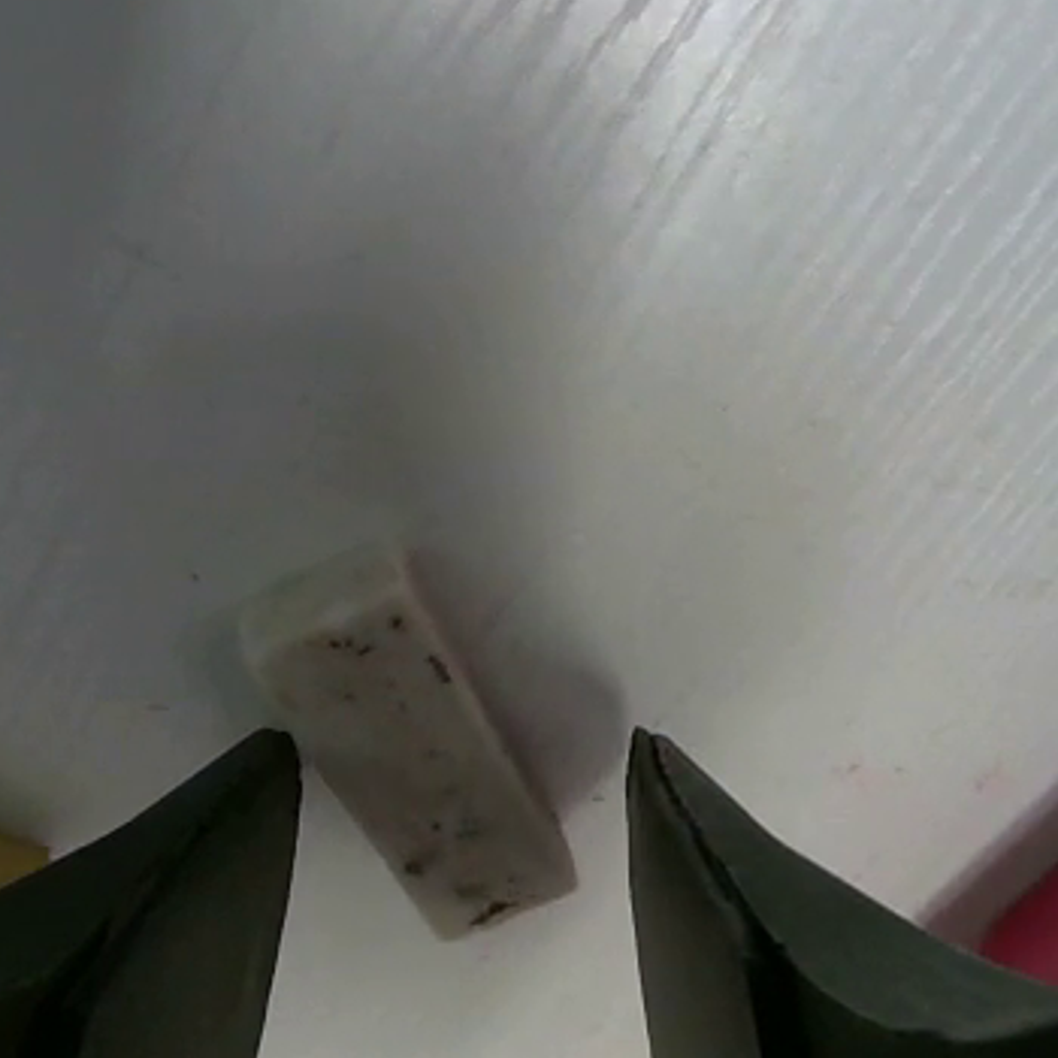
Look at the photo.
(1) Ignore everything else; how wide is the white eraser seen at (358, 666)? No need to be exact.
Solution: approx. 2 centimeters
